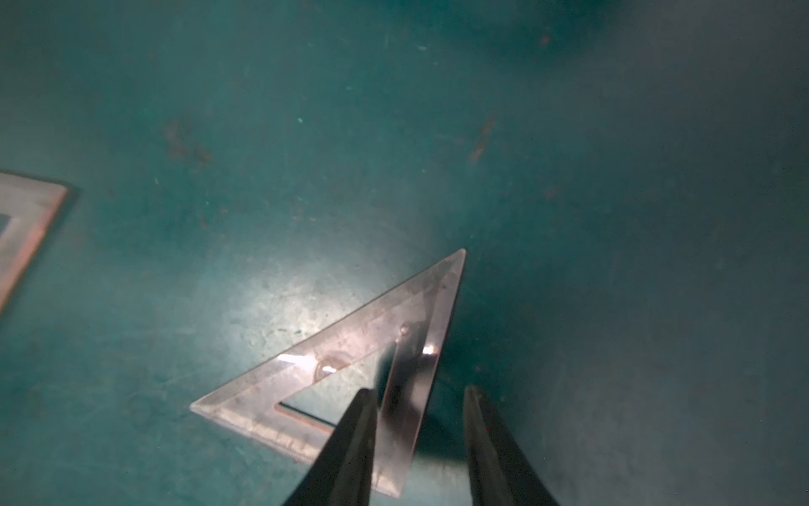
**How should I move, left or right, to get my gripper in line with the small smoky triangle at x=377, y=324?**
left

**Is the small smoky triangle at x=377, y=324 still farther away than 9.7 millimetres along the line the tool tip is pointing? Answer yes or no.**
yes

